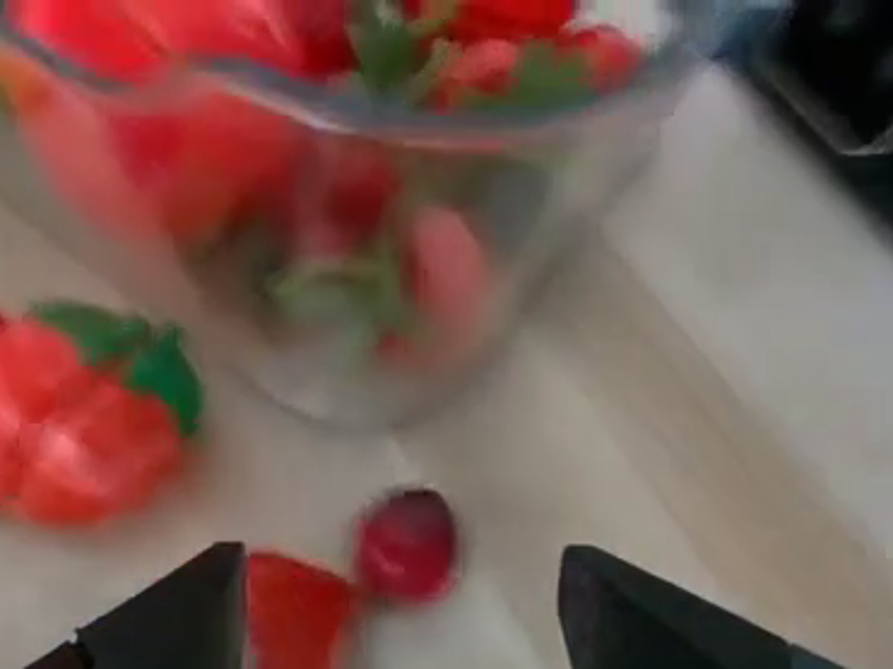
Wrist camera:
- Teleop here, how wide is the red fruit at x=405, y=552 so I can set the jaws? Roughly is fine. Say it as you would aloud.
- two centimetres
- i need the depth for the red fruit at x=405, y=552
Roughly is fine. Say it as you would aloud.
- fifteen centimetres
